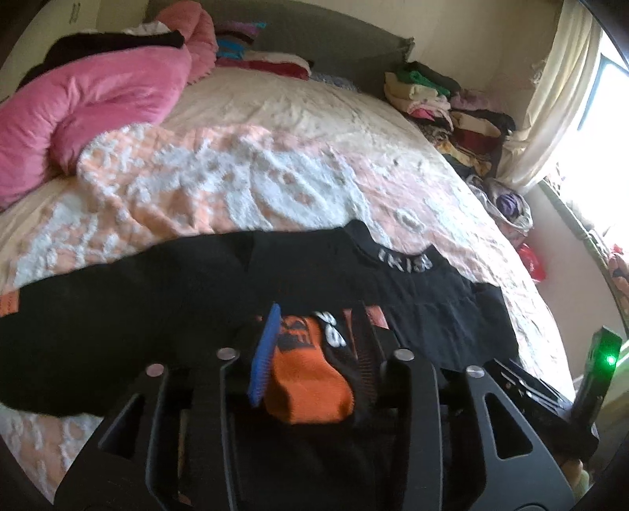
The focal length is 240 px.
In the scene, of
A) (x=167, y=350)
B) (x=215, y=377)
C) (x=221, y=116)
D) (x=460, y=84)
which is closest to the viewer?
(x=215, y=377)

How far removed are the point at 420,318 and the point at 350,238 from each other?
11.8cm

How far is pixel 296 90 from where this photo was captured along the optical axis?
35.41 inches

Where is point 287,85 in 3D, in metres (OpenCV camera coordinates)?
(-0.124, -0.778, 0.942)

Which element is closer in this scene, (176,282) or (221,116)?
(176,282)

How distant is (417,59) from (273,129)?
187.1cm

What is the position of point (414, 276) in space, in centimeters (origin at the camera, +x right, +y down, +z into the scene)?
(12.2, 3.1, 27.6)

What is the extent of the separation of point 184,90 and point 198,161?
1.839 ft

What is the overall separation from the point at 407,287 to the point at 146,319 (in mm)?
257

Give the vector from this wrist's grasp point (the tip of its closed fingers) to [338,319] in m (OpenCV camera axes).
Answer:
(0.021, 0.025, 0.071)

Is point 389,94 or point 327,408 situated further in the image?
point 389,94

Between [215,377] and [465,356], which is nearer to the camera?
[215,377]

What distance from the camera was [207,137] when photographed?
14.33 inches

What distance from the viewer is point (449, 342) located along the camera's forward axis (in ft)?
0.738

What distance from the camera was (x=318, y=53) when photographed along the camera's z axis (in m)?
1.273

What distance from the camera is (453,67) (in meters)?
1.449

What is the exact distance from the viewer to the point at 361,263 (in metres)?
0.258

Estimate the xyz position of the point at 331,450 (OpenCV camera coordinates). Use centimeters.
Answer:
(1.2, 13.8, 12.5)

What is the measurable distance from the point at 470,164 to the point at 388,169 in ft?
4.280

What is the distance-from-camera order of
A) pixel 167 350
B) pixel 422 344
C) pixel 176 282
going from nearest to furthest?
pixel 167 350
pixel 176 282
pixel 422 344

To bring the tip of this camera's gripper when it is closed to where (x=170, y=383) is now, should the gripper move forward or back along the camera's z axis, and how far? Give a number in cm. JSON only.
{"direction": "back", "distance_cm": 7.0}

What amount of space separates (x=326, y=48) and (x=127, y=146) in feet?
5.364

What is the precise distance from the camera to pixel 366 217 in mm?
345

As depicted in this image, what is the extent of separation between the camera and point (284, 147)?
0.425m

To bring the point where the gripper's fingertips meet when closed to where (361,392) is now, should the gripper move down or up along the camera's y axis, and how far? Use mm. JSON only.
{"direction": "down", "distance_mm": 65}

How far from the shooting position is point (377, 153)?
1.950ft

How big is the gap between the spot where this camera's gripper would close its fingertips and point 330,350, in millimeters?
65
